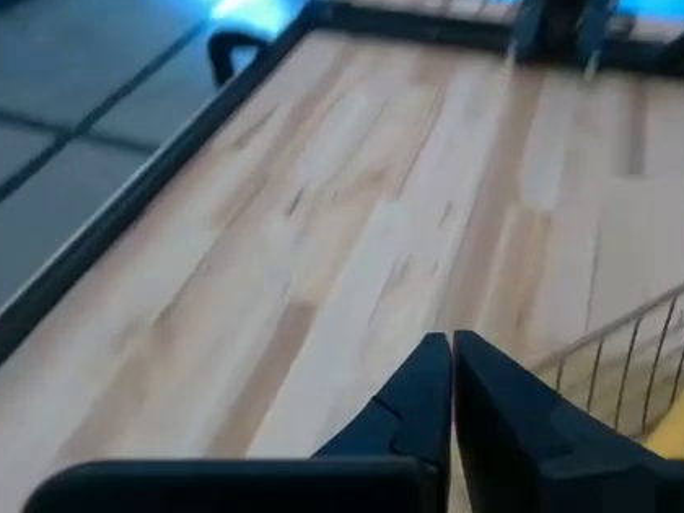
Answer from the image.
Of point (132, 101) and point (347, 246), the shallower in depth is point (347, 246).
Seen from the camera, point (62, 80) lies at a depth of 260.8 cm.
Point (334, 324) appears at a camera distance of 45.3 cm.
